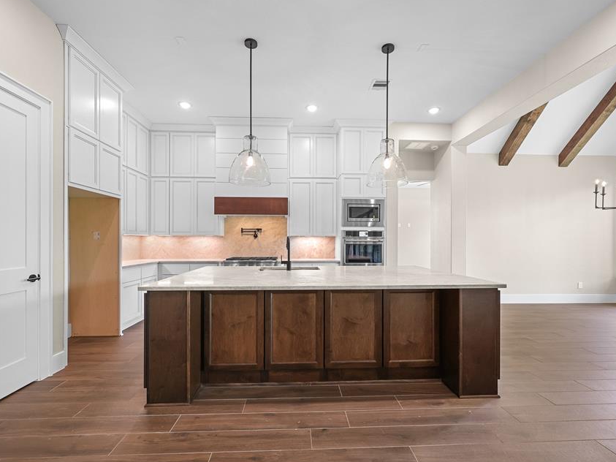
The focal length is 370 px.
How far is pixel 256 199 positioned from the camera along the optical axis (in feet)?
19.0

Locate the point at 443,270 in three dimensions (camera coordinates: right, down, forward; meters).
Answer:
(2.27, 0.66, 6.12)

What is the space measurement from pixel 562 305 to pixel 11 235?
7.87 m

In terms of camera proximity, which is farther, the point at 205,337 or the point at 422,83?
the point at 422,83

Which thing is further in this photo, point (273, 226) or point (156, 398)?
point (273, 226)

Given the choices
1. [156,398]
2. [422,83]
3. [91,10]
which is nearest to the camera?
[156,398]

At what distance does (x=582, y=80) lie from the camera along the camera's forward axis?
3.58 metres

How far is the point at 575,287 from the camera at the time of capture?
22.6 ft

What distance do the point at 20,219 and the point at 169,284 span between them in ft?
4.34

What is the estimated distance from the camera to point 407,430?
221 cm

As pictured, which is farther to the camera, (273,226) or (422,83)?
(273,226)

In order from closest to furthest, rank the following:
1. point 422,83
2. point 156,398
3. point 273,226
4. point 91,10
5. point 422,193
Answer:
point 156,398
point 91,10
point 422,83
point 273,226
point 422,193

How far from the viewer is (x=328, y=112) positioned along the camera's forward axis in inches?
214

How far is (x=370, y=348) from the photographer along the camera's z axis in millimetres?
2902

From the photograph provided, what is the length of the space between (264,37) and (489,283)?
286 cm

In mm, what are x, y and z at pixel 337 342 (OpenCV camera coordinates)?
(231, 881, 2885)

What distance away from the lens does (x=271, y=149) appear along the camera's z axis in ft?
19.5

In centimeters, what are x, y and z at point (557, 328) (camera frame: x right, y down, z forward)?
(328, 129, 480)

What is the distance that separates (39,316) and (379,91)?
424 cm

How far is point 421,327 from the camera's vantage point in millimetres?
2949

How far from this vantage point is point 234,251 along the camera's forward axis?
634cm

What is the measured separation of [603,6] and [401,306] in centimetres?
288

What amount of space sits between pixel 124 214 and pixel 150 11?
2806mm
